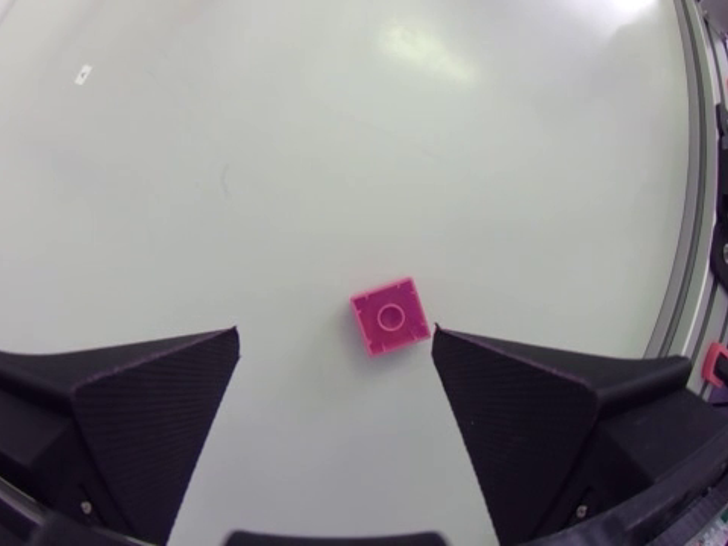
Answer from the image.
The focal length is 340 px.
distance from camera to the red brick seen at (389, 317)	168 millimeters
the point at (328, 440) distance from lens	191 millimeters
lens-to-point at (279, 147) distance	186 millimeters
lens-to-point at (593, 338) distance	191 millimeters
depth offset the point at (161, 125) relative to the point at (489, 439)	107 millimeters
